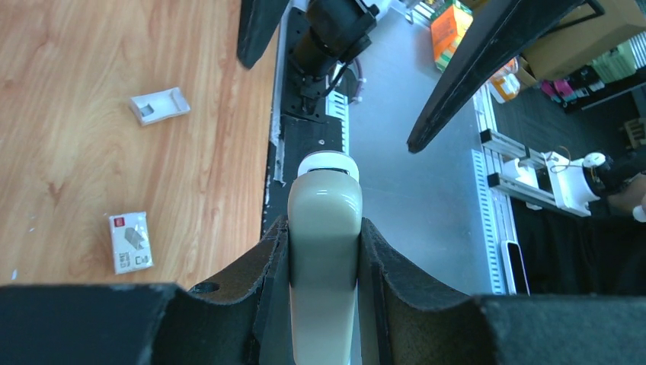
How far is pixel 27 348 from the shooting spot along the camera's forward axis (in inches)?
1.19

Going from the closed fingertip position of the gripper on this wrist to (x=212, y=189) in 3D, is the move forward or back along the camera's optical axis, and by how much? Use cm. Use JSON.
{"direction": "forward", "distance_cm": 23.3}

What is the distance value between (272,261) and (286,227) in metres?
0.033

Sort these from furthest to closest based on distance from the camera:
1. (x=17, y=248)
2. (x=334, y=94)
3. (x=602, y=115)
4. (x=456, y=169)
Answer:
(x=602, y=115) → (x=456, y=169) → (x=334, y=94) → (x=17, y=248)

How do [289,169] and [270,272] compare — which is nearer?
[270,272]

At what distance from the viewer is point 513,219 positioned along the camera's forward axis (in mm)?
748

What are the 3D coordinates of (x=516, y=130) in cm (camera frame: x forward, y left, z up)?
(297.3, -170.8, 50.2)

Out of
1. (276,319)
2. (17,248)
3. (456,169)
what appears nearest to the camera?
(276,319)

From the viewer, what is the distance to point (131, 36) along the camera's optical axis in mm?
381

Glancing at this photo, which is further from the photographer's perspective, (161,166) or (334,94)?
(334,94)

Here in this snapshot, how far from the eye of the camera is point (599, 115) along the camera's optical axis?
4.573 metres

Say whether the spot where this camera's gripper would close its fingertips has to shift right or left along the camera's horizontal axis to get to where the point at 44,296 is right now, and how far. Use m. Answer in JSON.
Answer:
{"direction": "left", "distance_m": 0.028}

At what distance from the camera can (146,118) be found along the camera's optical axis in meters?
0.353

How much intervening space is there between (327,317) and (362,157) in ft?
1.343

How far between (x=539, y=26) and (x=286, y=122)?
0.388 m

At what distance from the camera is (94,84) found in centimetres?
34.5

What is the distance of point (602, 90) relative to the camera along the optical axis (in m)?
3.708

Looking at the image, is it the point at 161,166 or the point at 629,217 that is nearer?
the point at 161,166

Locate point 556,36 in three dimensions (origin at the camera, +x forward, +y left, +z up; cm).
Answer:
(301.2, -210.6, 137.9)

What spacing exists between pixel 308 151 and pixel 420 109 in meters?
0.307

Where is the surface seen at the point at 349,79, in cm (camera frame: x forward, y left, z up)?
(56.2, -3.5, 18.1)

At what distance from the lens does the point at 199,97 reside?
407 mm

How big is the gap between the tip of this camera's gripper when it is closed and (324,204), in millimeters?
35

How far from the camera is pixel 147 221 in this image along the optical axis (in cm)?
33.6

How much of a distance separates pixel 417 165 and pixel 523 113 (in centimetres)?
317.6

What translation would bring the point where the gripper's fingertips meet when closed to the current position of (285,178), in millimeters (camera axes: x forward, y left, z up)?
(290, 57, 27)

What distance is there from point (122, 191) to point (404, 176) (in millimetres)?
422
